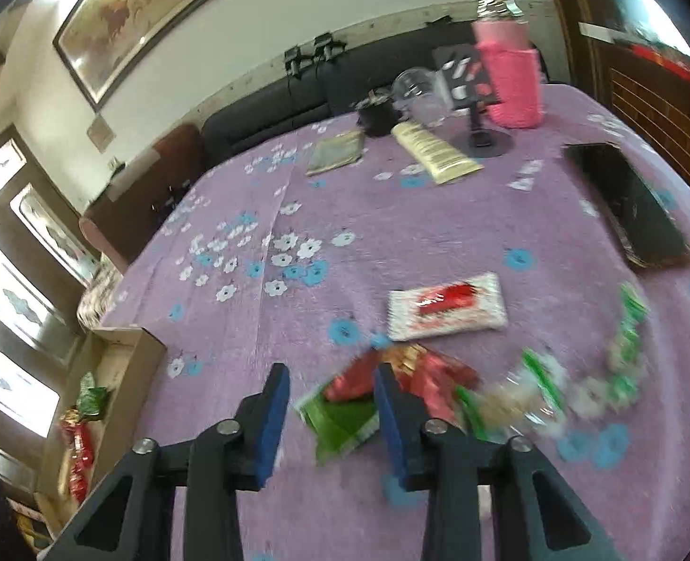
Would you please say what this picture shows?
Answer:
It shows a gripper reaching over a table with a purple floral cloth, where wrapped sweets and a few other items are scattered.
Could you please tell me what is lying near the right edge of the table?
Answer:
A dark smartphone
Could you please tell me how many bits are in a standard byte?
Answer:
Eight bits
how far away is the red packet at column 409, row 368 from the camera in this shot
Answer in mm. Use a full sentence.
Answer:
Seen from the camera, the red packet at column 409, row 368 lies at a depth of 137 mm.
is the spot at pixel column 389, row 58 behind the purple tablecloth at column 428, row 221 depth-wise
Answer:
Yes
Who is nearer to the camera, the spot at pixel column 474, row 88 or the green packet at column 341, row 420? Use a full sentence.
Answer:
In this photo, of the spot at pixel column 474, row 88 and the green packet at column 341, row 420, the one closer to the camera is the green packet at column 341, row 420.
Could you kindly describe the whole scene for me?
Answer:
A table covered in a purple cloth with white and blue flowers holds wrapped sweets, a phone and some other small items, with two dark gripper fingers in the foreground. An open cardboard box with a few wrapped sweets in it sits at the left. Behind the table are dark seating, a framed picture on a pale wall and a door with glass panels.
